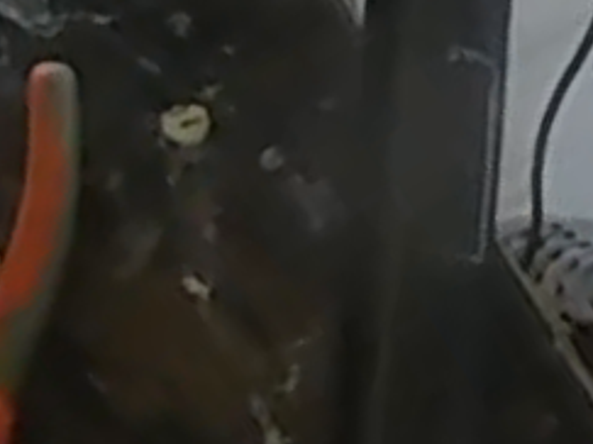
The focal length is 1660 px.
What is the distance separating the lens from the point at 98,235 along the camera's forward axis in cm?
43.0

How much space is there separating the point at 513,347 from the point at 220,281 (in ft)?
0.25

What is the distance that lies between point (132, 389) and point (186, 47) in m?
0.09

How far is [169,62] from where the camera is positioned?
0.44 m

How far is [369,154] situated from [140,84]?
0.210 ft

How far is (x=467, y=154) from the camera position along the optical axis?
1.394 feet

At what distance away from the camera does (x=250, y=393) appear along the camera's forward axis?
0.42 metres

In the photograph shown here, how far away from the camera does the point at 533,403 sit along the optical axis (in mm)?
418

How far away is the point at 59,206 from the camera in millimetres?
409

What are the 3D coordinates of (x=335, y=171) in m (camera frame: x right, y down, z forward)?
(0.010, -0.013, 0.430)

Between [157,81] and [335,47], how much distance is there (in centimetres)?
4.8

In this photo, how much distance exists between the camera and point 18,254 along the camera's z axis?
0.41 meters

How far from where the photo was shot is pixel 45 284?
1.334 feet

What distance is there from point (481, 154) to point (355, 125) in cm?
3.4

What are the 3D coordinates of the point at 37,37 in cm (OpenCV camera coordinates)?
(-7.0, -5.0, 44.4)

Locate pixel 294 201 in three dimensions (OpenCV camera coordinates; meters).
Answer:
(-0.001, -0.005, 0.429)

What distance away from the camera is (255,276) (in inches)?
16.78
